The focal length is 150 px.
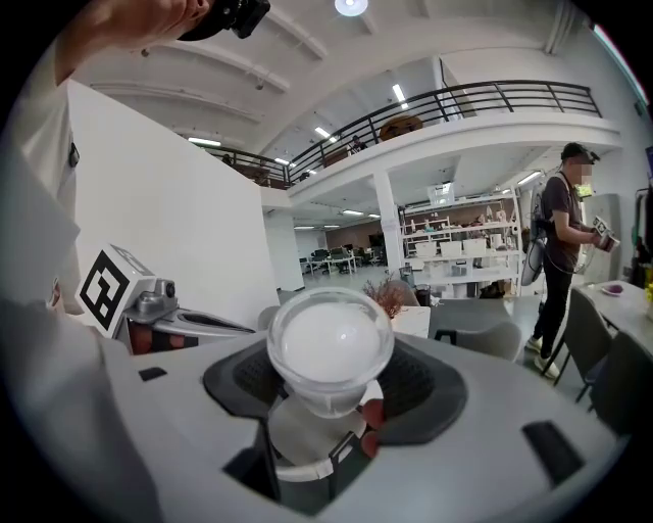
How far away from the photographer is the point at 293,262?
501.7cm

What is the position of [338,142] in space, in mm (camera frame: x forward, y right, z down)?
(3054, 206, -2641)

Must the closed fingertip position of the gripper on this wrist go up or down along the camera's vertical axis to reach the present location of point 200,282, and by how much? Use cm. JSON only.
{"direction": "down", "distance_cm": 12.7}

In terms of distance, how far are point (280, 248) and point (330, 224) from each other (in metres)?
2.303

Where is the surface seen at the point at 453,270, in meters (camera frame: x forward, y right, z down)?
(2.256, 2.158, 0.213)

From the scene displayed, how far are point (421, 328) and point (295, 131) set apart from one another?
6053 mm

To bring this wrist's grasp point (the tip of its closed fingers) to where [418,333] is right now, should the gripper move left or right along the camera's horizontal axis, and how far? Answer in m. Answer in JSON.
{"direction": "right", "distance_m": 0.424}

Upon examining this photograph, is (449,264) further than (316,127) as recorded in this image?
No

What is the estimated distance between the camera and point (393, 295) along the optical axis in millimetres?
627

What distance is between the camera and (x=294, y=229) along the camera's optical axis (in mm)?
5295

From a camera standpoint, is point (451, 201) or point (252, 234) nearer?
point (252, 234)

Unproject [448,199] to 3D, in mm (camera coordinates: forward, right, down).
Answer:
(2012, 1894, -925)

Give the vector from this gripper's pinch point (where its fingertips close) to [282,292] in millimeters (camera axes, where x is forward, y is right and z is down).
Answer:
(4306, -1389, 978)

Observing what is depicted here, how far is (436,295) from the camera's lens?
2507 millimetres

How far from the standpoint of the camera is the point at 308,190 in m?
3.419

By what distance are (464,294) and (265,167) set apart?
5.394 m

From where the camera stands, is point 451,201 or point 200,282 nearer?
point 200,282

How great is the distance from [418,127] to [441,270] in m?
2.644

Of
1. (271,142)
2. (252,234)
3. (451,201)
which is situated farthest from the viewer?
(271,142)

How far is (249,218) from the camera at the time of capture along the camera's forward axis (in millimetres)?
1445

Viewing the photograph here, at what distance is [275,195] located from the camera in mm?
3476

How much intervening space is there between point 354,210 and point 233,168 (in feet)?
12.587

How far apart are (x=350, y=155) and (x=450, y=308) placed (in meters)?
3.093

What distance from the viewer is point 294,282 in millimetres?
4970

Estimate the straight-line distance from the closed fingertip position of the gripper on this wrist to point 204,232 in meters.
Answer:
1.349

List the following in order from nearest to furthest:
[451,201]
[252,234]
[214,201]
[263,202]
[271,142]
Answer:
[214,201] < [252,234] < [451,201] < [263,202] < [271,142]

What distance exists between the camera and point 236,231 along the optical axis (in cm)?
127.9
